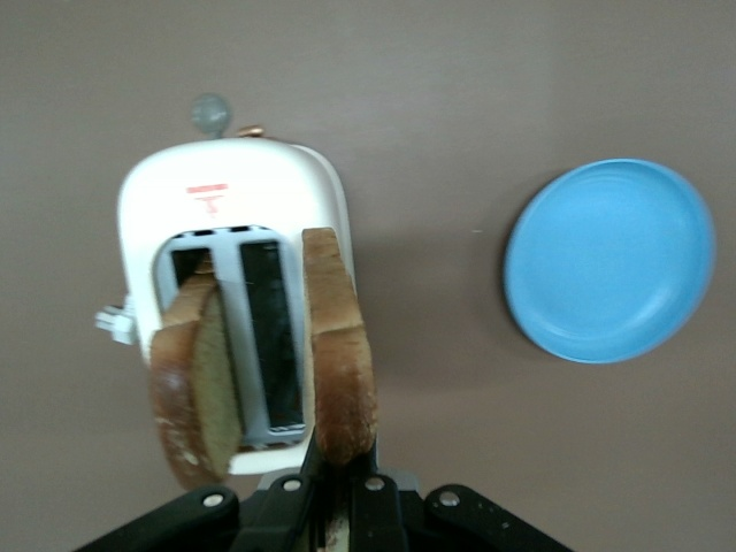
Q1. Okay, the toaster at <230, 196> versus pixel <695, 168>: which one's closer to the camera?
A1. toaster at <230, 196>

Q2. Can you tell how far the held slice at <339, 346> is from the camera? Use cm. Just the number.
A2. 12.7

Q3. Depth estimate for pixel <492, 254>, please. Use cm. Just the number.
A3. 43.8

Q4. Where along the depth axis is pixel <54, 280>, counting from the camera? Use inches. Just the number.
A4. 16.8

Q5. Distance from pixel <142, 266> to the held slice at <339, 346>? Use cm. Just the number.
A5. 18.9

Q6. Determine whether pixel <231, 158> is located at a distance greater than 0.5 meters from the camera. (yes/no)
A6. no

